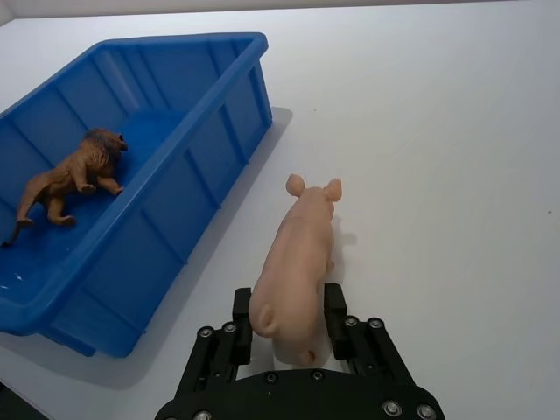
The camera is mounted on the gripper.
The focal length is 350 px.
If I'm looking through this camera, how far away is the pink pig @ [302, 248]?
[a] 28 centimetres [b] 16 centimetres
=> b
Tell me the distance from the camera to the blue box @ [178, 204].
[a] 13 centimetres [b] 20 centimetres
=> b
Check which of the spot at pixel [496, 123] and the spot at pixel [276, 64] is farther from the camera.
[a] the spot at pixel [276, 64] [b] the spot at pixel [496, 123]
=> a
Which lies at the greater depth: the spot at pixel [187, 269] or the brown lion @ [70, 175]?
[a] the brown lion @ [70, 175] [b] the spot at pixel [187, 269]
=> a
Where along the depth axis is the white table @ [437, 132], counting from the camera?
[a] 26 centimetres [b] 47 centimetres
=> a
Work out how far the blue box @ [178, 204] is from the white table @ [437, 132].
[a] 30 centimetres [b] 70 centimetres [c] 19 centimetres [d] 46 centimetres
=> c
I need to know if the spot at pixel [480, 103] is closer than 37 centimetres to the camera.
[a] No [b] Yes
=> b
The spot at pixel [526, 60] — depth?
[a] 16 centimetres [b] 9 centimetres [c] 29 centimetres [d] 50 centimetres
=> c
